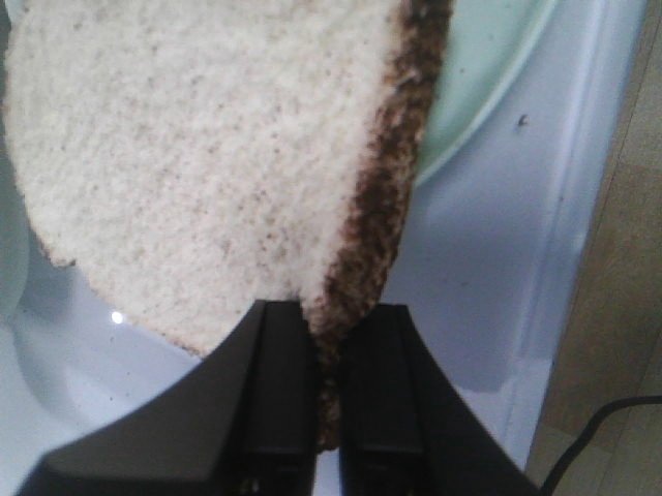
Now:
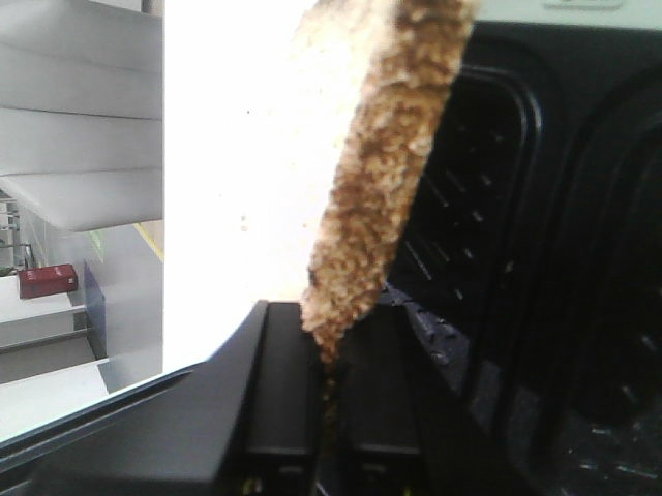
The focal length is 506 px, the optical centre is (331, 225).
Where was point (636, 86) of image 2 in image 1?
out of view
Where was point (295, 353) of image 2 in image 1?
on the gripper
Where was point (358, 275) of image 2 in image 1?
moved
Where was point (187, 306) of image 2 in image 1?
out of view
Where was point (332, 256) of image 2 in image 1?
moved
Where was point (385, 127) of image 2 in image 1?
moved
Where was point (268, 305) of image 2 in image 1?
on the gripper
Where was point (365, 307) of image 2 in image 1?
moved
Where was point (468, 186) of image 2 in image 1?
out of view
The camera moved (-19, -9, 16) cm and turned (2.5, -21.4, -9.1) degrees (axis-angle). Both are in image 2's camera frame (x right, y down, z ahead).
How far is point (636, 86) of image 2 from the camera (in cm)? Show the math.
Same point in image 1: out of view, so can't triangulate
Depth ≈ 11.3 cm
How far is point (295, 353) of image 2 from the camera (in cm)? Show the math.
Same point in image 1: it moves with the camera, so can't triangulate
Depth ≈ 9.4 cm
